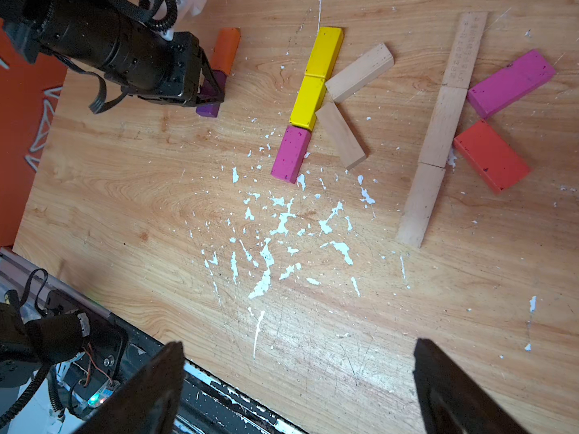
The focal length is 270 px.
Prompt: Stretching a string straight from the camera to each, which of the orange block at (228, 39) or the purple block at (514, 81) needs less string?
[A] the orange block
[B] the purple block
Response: B

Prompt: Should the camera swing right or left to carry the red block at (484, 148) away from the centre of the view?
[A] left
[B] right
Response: A

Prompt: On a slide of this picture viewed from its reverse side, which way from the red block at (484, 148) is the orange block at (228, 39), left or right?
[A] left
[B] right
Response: B

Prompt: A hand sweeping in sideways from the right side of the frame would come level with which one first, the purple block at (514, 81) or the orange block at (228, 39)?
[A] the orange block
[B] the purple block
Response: B

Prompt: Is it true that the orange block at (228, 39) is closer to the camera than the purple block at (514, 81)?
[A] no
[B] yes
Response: A

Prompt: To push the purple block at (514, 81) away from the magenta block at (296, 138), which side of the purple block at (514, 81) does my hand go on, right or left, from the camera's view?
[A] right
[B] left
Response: B

